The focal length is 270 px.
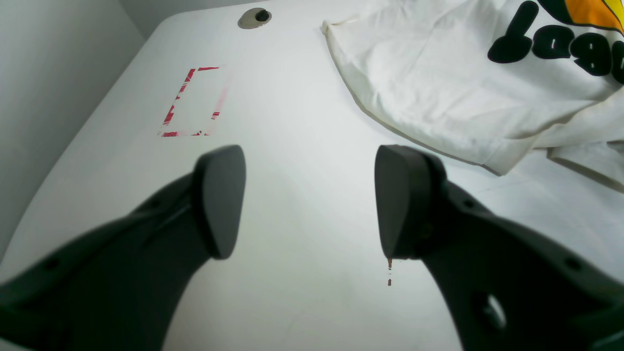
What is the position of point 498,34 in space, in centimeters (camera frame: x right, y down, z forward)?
(23.7, -18.7, 34.2)

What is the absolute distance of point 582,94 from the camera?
0.887 feet

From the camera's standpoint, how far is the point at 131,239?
6.2 centimetres

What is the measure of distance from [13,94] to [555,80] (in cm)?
75.1

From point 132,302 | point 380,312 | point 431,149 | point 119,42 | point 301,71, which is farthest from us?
point 119,42

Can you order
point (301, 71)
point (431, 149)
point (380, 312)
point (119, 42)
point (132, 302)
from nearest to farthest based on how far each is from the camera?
point (132, 302) < point (380, 312) < point (431, 149) < point (301, 71) < point (119, 42)

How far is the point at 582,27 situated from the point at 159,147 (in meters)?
0.540

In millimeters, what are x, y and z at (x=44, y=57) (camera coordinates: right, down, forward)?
(-469, -208, 444)

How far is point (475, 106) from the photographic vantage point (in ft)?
0.962

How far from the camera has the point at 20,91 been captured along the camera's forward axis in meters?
0.414

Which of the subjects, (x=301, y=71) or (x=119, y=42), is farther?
(x=119, y=42)

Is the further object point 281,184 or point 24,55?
point 24,55

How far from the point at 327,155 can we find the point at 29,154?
49.8 centimetres

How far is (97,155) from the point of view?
36.3 cm

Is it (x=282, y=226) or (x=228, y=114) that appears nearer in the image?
(x=282, y=226)

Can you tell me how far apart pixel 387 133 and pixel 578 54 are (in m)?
0.233

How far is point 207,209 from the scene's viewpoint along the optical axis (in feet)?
0.271

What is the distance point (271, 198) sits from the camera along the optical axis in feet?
0.925

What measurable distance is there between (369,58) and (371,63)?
1.1 cm

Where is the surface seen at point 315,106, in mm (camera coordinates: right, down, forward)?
(-2, -95, 349)

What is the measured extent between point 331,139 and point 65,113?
1.633 ft

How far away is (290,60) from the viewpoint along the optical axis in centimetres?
41.6

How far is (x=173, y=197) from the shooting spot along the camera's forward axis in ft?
0.253
